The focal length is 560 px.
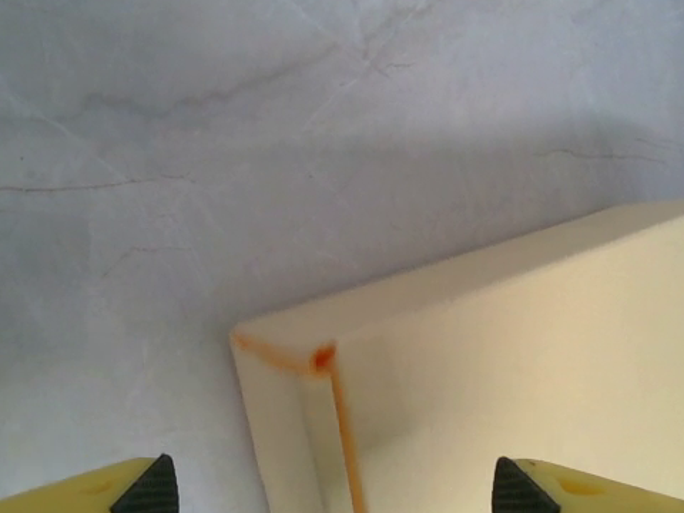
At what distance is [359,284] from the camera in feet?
0.492

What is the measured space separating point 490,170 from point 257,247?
0.261 feet

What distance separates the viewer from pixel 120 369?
0.392ft

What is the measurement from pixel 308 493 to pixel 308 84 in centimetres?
9.5

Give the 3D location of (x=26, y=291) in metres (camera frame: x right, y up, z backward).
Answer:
(-0.063, -0.007, -0.110)

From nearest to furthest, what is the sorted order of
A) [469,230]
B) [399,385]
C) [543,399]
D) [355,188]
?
[399,385]
[543,399]
[355,188]
[469,230]

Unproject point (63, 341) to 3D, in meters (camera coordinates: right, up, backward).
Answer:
(-0.058, -0.018, -0.114)

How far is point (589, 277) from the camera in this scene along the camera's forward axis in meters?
0.135

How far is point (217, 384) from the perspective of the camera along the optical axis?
0.131 meters

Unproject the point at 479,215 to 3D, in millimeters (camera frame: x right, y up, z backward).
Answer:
(42, 12, -171)

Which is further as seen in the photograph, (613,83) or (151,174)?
(613,83)

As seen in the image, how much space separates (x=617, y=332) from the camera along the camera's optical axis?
0.142 metres

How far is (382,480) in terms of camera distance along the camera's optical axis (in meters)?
0.104

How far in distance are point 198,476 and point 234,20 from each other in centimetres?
10.7

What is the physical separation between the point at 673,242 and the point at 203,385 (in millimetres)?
129

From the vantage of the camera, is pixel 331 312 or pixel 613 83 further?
pixel 613 83

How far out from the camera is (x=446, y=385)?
0.370ft

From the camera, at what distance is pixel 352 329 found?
0.347 feet

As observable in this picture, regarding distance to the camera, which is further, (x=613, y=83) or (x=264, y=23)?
(x=613, y=83)

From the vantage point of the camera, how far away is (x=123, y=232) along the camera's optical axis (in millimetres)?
119

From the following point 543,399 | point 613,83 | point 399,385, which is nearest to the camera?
point 399,385

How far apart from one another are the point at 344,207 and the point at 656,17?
0.509 ft

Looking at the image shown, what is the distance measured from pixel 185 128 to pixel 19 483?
0.082 meters
